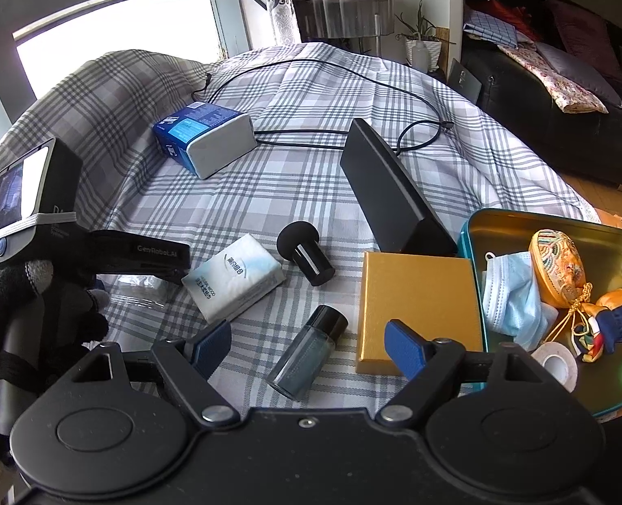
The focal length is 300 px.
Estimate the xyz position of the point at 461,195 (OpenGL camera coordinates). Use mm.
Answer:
(174, 66, -317)

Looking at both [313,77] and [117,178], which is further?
[313,77]

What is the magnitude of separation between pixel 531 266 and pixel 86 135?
1.777 ft

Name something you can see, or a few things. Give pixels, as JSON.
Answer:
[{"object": "tin", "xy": [549, 224]}]

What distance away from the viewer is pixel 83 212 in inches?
12.58

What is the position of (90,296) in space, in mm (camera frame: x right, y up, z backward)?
(-169, -34, -188)

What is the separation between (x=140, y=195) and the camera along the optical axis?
0.390 meters

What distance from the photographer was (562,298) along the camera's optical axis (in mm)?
190

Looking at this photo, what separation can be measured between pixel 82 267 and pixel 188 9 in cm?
135.0

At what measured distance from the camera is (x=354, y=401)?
193 millimetres

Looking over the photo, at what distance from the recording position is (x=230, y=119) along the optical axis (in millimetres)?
365

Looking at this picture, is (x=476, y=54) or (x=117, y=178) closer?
(x=117, y=178)

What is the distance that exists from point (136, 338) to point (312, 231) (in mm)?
192

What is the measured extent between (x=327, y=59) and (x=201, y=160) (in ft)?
1.430

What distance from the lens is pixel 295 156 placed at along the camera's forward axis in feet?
1.269

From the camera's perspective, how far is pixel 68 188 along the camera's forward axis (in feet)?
0.472

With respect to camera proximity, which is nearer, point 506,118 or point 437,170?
point 437,170

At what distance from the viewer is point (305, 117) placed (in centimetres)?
45.7
